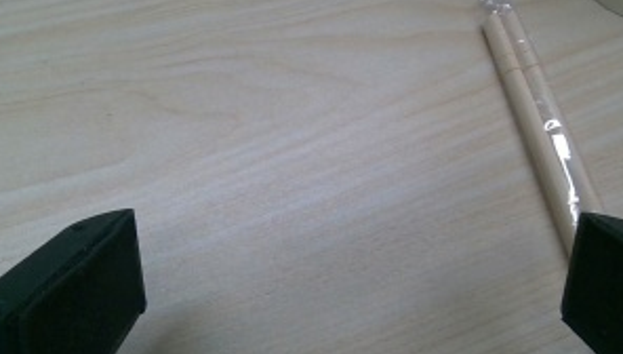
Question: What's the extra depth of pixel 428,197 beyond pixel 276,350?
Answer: 0.9 inches

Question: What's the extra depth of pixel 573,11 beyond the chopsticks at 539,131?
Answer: 1.3 inches

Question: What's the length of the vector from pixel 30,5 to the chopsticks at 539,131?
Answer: 6.7 inches

